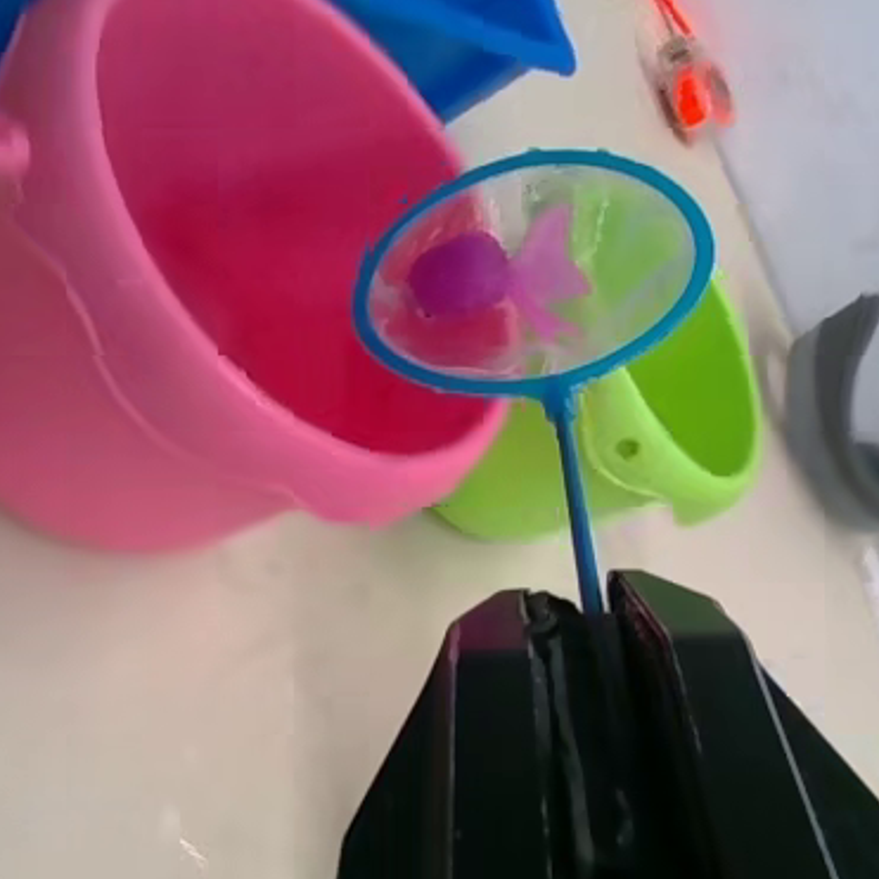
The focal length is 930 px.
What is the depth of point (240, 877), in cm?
22.8
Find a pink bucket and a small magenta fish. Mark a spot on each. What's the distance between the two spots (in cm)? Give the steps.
Pink bucket: pixel (145, 373), depth ≈ 15.7 cm
Small magenta fish: pixel (465, 273), depth ≈ 18.6 cm
Gap across the image ≈ 5.8 cm
Depth gap = 18.6 - 15.7 = 2.9 cm
Straight-line distance = √(gap across the image² + depth gap²) = √(5.8² + 2.9²) = 6.5 cm
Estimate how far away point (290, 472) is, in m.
0.170
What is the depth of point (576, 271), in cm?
19.0
